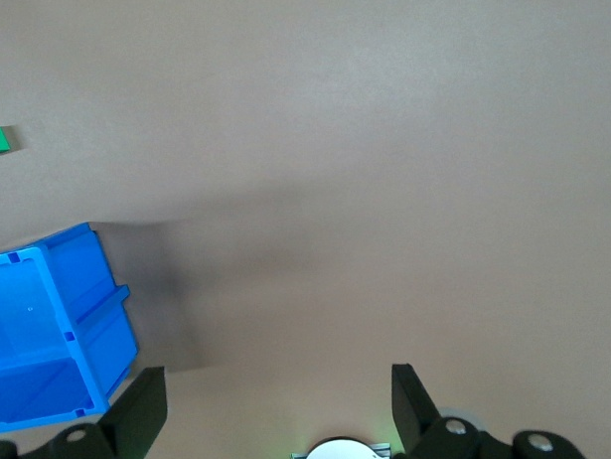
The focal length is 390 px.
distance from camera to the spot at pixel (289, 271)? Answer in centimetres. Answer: Approximately 62.1 cm
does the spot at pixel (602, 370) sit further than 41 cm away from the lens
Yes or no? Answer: Yes
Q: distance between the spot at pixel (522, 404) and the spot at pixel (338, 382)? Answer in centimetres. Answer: Approximately 32.5 cm
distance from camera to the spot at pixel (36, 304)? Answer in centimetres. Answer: Approximately 63.7 cm
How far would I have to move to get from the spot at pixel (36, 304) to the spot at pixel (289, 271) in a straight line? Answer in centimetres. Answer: Approximately 43.0 cm
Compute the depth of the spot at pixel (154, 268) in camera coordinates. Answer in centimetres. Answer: Approximately 63.1 cm
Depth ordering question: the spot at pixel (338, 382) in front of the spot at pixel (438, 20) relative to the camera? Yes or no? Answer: No
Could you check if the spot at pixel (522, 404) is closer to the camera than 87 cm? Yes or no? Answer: Yes
